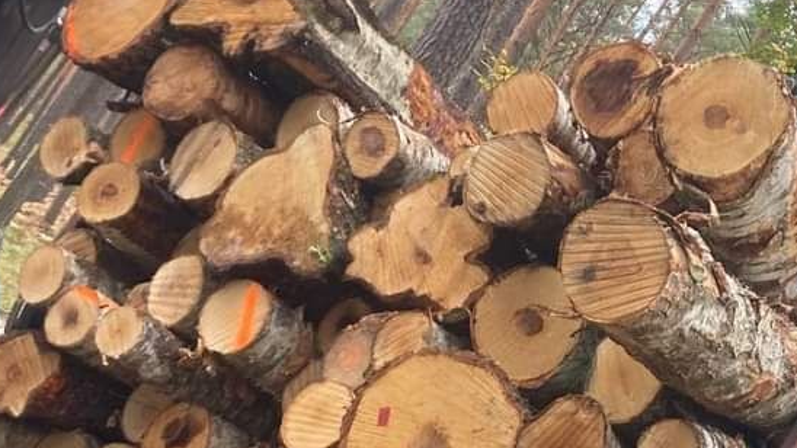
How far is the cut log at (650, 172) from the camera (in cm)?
389.3
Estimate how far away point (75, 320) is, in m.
4.434
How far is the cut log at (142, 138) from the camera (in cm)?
475.8
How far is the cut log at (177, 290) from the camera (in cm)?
439.5
